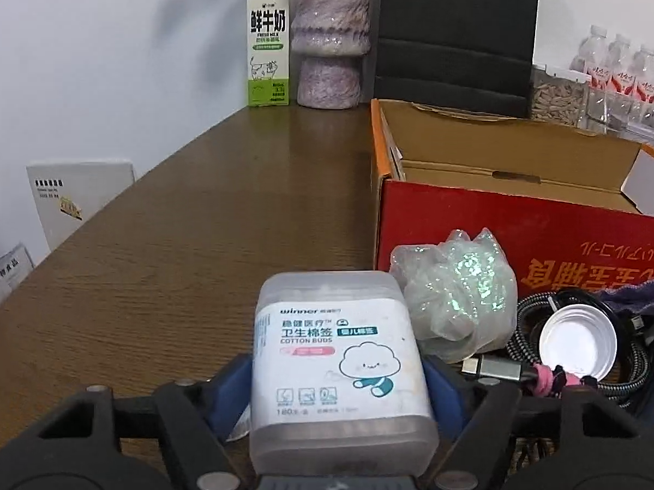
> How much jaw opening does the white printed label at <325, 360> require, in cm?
Best guess: 5.9 centimeters.
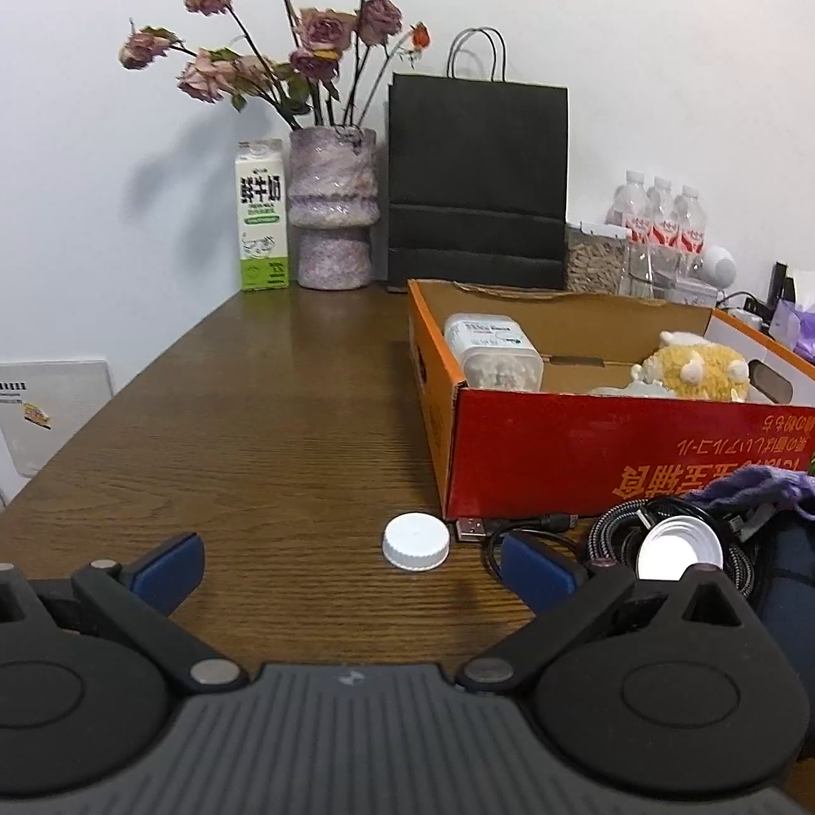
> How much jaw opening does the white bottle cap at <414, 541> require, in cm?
Best guess: 2.9 centimeters.
